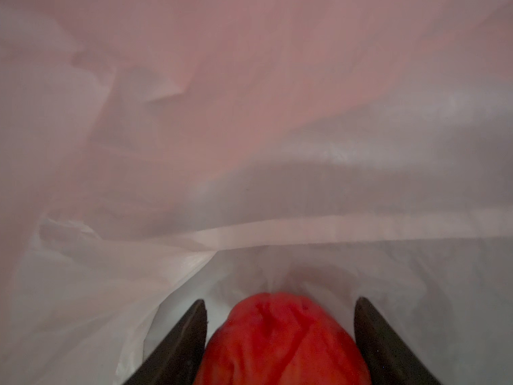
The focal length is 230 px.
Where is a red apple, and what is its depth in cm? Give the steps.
Location: (280, 347)
Opposite edges: (209, 342), (354, 342)
Size in the image = 354 − 209 = 145 px
True size ≈ 5.1 cm
Depth = focal length × true size / size in the image = 230 × 5.1 / 145 = 8.1 cm
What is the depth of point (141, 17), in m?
0.198
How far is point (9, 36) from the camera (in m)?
0.275
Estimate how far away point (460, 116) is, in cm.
10.6
